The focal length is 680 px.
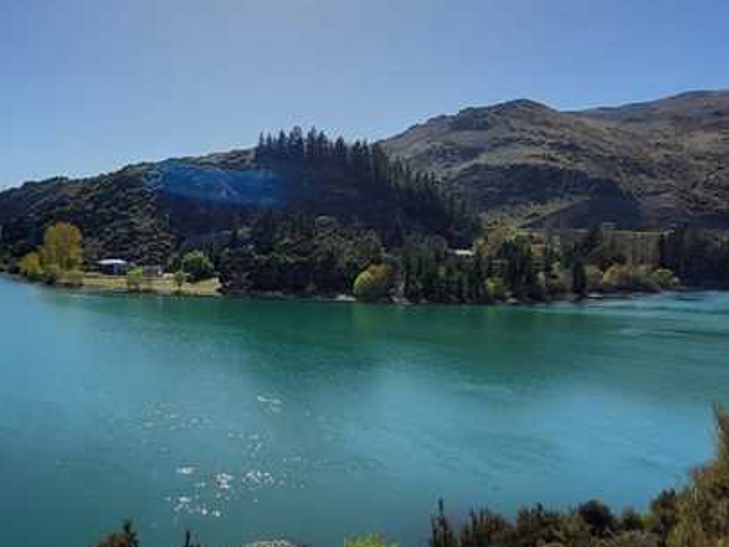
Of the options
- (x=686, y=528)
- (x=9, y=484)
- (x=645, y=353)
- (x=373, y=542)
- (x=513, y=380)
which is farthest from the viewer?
(x=645, y=353)

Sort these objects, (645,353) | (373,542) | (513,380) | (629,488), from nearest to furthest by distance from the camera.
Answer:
(373,542) < (629,488) < (513,380) < (645,353)

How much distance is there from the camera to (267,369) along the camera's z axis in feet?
144

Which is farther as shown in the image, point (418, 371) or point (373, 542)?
point (418, 371)

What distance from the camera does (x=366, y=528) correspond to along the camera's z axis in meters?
21.0

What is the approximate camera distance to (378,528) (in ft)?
69.3

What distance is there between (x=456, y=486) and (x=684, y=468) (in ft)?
34.2

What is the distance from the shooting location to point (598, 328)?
73883 millimetres

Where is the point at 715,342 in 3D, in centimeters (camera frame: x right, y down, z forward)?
(2804, 579, 6643)

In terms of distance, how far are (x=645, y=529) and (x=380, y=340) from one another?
40.0 metres

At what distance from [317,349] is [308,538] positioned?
108 ft

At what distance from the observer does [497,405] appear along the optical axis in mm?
39554

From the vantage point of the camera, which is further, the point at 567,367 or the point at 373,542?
the point at 567,367

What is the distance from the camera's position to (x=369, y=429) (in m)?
32.4

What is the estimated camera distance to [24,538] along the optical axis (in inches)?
679

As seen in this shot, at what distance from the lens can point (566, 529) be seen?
17341 mm

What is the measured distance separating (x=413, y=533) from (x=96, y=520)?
934cm

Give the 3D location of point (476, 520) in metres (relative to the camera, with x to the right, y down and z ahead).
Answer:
(2.55, 6.31, 18.72)

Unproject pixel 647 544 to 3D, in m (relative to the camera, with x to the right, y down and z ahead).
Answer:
(5.46, 5.55, 15.94)

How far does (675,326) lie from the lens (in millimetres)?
76937

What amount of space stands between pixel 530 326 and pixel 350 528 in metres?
54.7

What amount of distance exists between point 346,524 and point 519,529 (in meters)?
5.41

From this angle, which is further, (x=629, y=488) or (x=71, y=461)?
(x=629, y=488)
